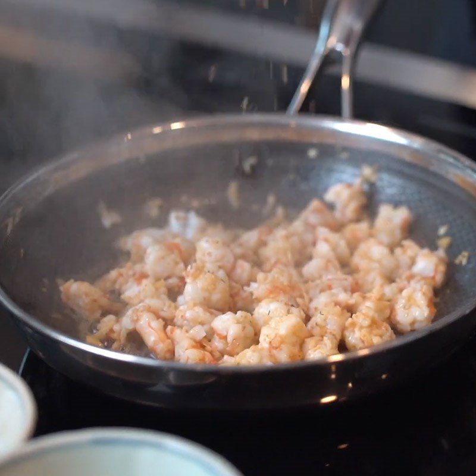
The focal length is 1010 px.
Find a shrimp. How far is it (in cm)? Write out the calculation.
Pixel: (87, 300)
Opposite edges: (60, 288), (118, 311)
Apparent size = sqrt((118 - 60)**2 + (311 - 288)**2) = 62 px
Physical size ~ 3.2 cm
Depth = focal length * physical size / apparent size = 1010 * 3.2 / 62 = 52.1 cm
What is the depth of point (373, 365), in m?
0.419
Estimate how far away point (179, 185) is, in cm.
61.6
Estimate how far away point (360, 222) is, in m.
0.591
